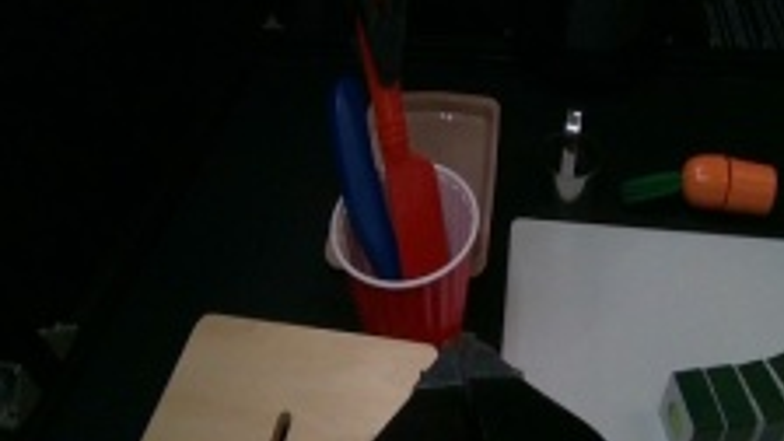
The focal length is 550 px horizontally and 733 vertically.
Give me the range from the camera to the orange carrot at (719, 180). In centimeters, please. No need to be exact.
48 cm
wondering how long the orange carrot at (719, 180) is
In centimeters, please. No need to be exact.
8 cm
